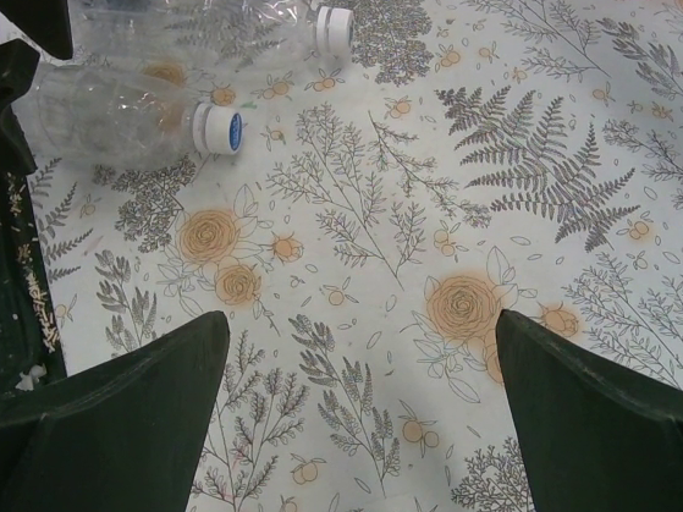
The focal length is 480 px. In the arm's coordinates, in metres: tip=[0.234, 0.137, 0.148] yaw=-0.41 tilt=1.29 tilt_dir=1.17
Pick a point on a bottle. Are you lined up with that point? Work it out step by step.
Bottle: pixel (100, 115)
Spot straight below the gripper: (377, 391)
Gap right in the picture ≈ -0.210 m
Gap up in the picture ≈ 0.207 m
Picture right, in the arm's axes = (cos(yaw), sin(yaw)) = (cos(-0.41), sin(-0.41)) = (0.917, -0.399)
Picture up, in the arm's axes = (-sin(yaw), cos(yaw)) = (0.399, 0.917)
Move = gap right × picture right + gap up × picture up = -0.210 × (0.917, -0.399) + 0.207 × (0.399, 0.917) = (-0.110, 0.274) m
Target = tip + move = (0.234, 0.137) + (-0.110, 0.274) = (0.124, 0.411) m
Length of the move = √((-0.110)² + 0.274²) = 0.295 m
Lined up (within 0.02 m)? 0.295 ≥ 0.02, so no
